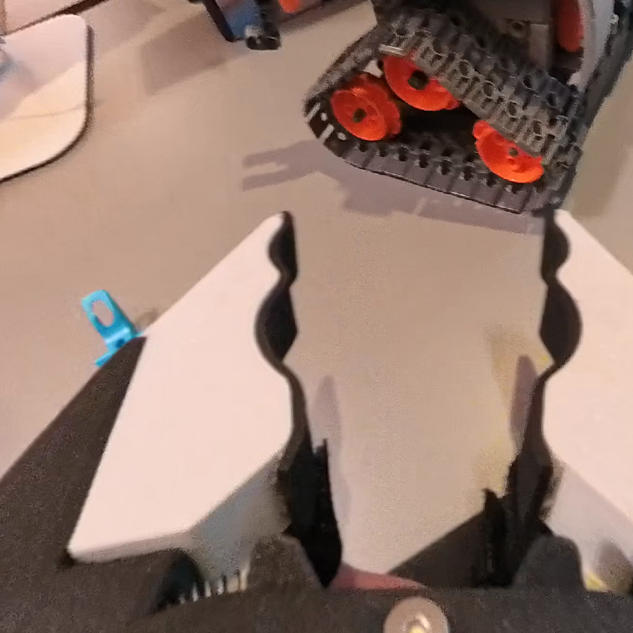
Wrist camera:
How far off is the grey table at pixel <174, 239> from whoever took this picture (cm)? 28.9 cm
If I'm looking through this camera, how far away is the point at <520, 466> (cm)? 17.6 cm
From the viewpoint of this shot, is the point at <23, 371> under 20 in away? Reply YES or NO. YES
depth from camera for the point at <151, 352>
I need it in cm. 9.5 cm
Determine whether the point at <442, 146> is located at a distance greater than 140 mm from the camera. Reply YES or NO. YES
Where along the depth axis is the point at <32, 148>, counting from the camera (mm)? 362 mm
